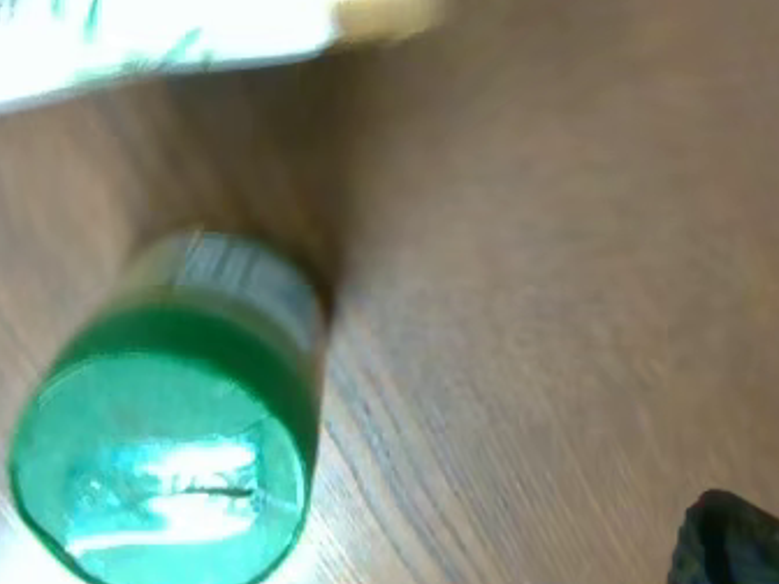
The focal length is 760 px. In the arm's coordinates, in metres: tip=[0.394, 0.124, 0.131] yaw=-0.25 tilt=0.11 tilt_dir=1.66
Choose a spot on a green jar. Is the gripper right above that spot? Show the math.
Green jar: at (165, 439)
Going straight down, the gripper lands at: (309, 224)
Gap right in the image ≈ -0.027 m
Gap up in the image ≈ -0.022 m
Image right, in the arm's axes = (cos(yaw), sin(yaw)) = (cos(-0.25), sin(-0.25)) = (0.969, -0.247)
Image up, in the arm's axes = (-sin(yaw), cos(yaw)) = (0.247, 0.969)
Move = gap right × image right + gap up × image up = -0.027 × (0.969, -0.247) + (-0.022) × (0.247, 0.969) = (-0.032, -0.015) m
Goal = tip + move = (0.394, 0.124) + (-0.032, -0.015) = (0.362, 0.109) m
Distance to move = √((-0.032)² + (-0.015)²) = 0.035 m
Lined up (within 0.02 m)? 0.035 ≥ 0.02, so no
